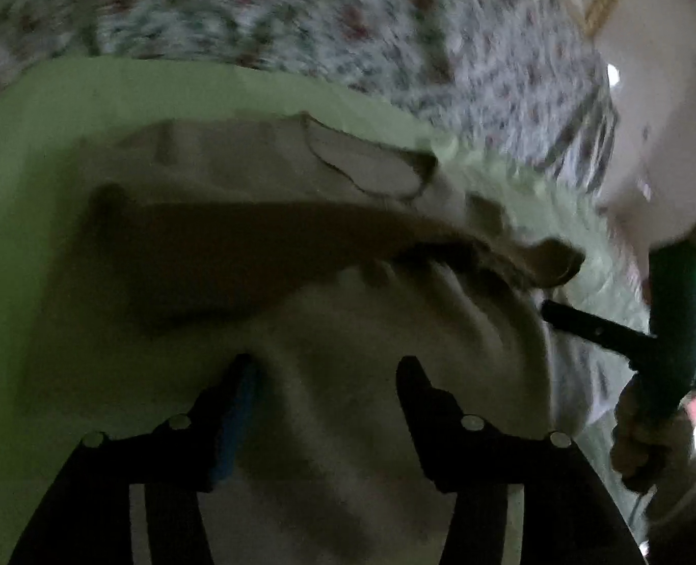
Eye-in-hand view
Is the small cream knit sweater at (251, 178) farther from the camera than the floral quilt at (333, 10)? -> no
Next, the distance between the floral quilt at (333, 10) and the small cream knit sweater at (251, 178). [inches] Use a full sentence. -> In the real scene, the floral quilt at (333, 10) and the small cream knit sweater at (251, 178) are separated by 10.0 in, point to point.
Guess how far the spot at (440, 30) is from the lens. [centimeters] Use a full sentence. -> The camera is separated from the spot at (440, 30) by 29.1 cm.
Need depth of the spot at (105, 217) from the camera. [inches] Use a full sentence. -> In this image, the depth of the spot at (105, 217) is roughly 5.4 in.
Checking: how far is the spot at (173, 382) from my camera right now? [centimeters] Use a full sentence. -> The z-distance from the camera to the spot at (173, 382) is 12.2 cm.
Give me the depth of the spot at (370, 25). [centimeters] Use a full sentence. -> Looking through the camera, the spot at (370, 25) is about 28.2 cm away.
